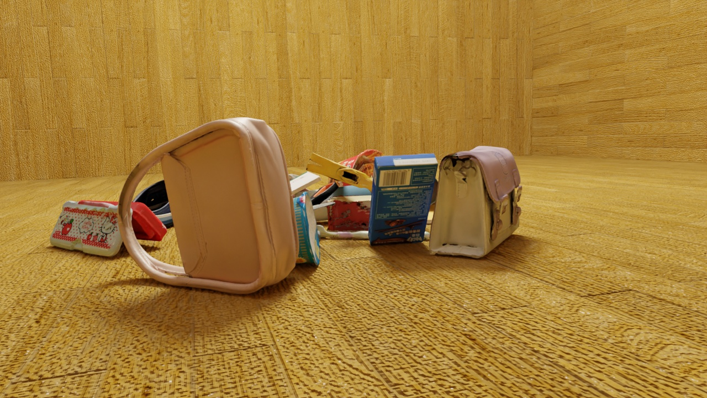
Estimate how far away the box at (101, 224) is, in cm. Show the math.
Endpoints: (54, 226), (166, 231)
True size ≈ 18.2 cm
Apparent size = √((166 − 54)² + (231 − 226)²) = 112 px
Focal length ≈ 510 px
Distance = focal length × true size ÷ apparent size = 510 × 18.2 ÷ 112 = 82.9 cm
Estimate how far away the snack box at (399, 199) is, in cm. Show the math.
Endpoints: (407, 154), (400, 243)
True size ≈ 12.8 cm
Apparent size = √((407 − 400)² + (243 − 154)²) = 89 px
Distance = focal length × true size ÷ apparent size = 510 × 12.8 ÷ 89 = 73.3 cm
